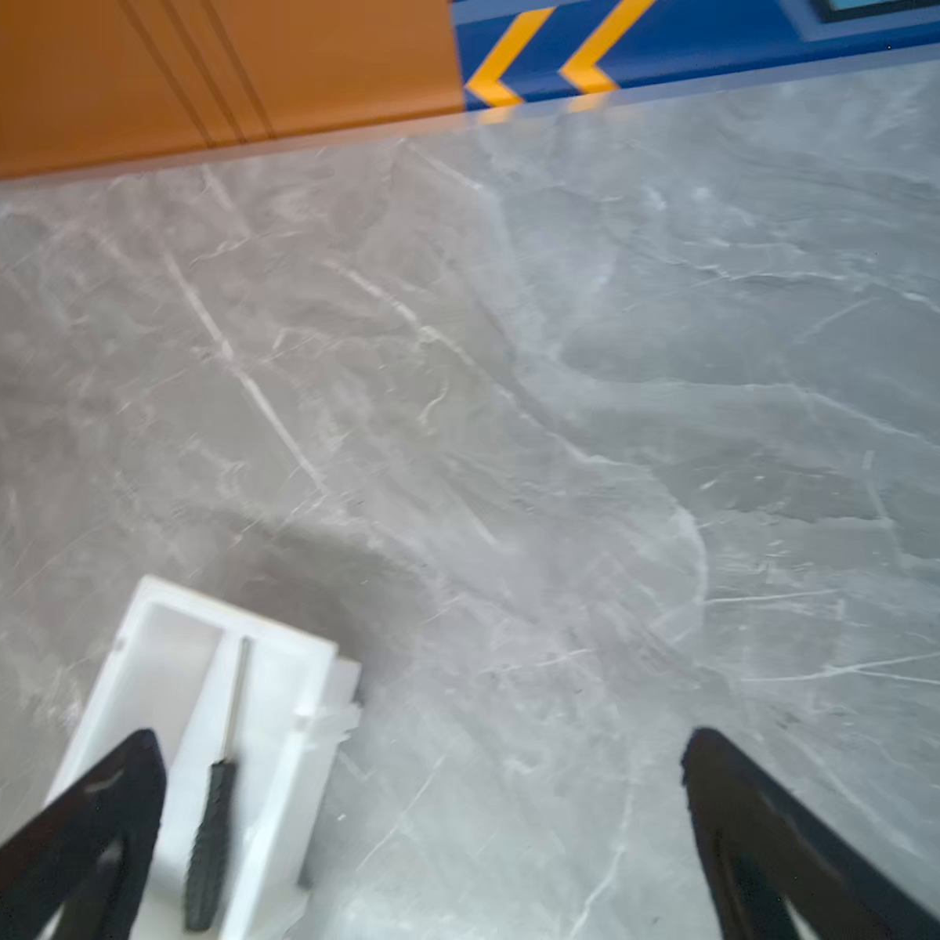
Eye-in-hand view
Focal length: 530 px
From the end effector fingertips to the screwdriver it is 27.9 cm.
